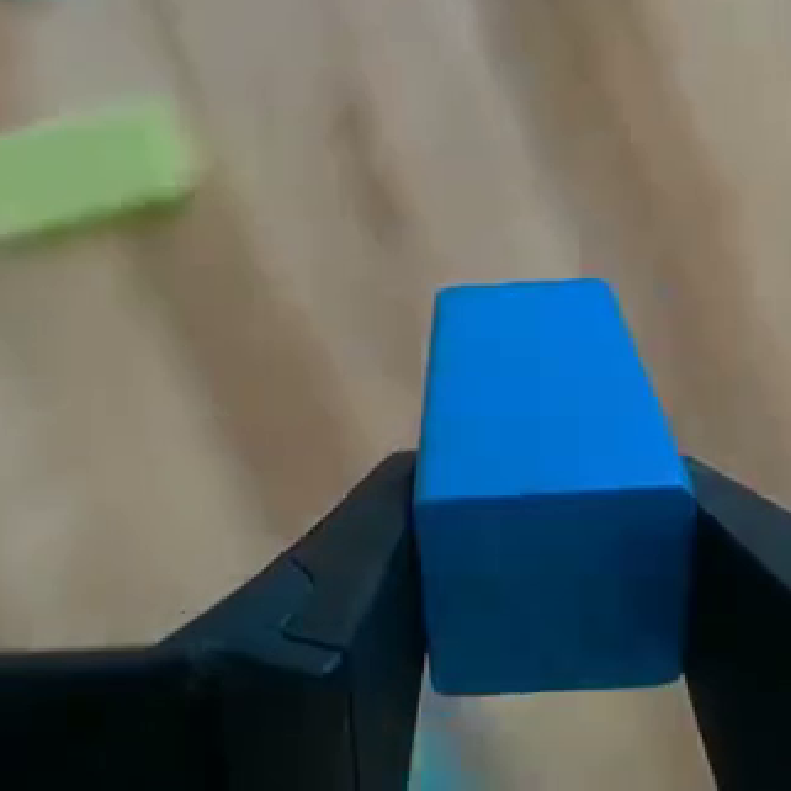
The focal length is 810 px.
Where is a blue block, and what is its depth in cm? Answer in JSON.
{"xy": [550, 481], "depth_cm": 8.2}
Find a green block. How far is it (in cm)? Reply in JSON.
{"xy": [72, 171], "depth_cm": 23.7}
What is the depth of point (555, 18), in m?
0.26
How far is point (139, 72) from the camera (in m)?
0.25
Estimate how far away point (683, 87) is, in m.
0.26
